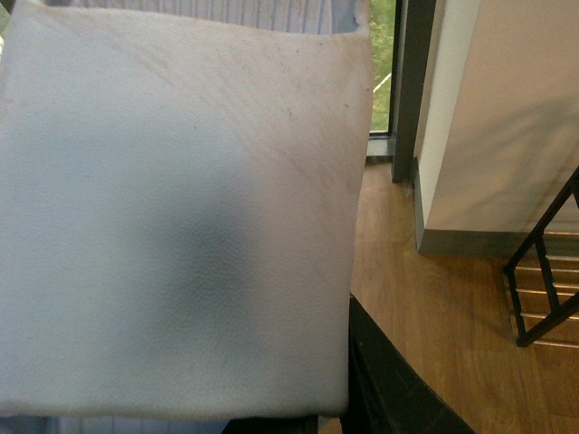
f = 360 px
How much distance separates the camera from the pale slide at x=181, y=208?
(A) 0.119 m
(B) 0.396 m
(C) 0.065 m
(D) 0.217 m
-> (C) 0.065 m
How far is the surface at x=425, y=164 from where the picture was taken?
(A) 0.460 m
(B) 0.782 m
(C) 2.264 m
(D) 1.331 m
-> (B) 0.782 m
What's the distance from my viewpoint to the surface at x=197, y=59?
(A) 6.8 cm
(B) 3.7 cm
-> (A) 6.8 cm
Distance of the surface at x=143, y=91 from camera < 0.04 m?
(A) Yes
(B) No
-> (B) No
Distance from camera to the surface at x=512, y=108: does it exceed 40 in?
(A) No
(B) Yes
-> (A) No
